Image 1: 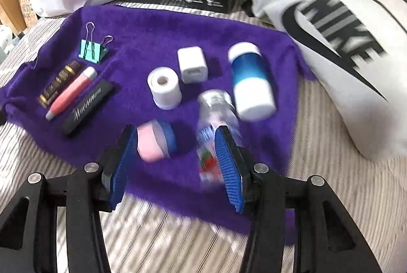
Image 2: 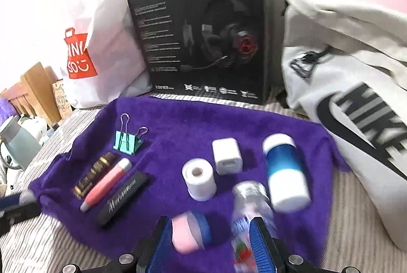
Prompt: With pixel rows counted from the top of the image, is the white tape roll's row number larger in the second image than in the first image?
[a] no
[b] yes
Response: b

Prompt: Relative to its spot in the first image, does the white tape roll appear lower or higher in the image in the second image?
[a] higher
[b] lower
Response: b

